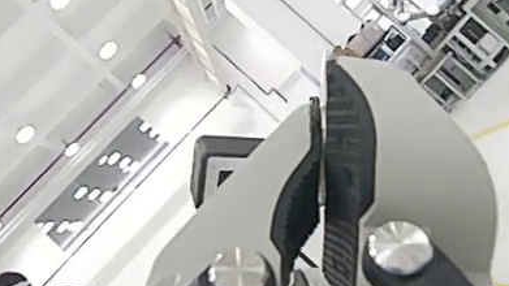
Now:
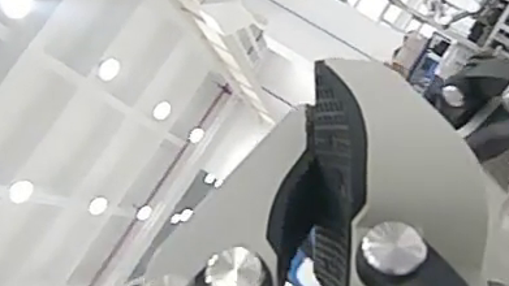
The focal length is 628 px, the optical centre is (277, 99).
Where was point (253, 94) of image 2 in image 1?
[203, 51]
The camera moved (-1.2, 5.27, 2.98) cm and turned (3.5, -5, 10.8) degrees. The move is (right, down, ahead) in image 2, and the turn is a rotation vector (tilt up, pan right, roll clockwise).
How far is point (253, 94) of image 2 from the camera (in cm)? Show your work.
Same point in image 1: (203, 51)
Lens distortion: small
Corrected for the turn = (203, 51) rotated by (-3.5, 5, -10.8) degrees = (254, 99)
Disparity in y = 99 - 94 = 5 px, too small to triangulate
Depth: about 642.7 cm
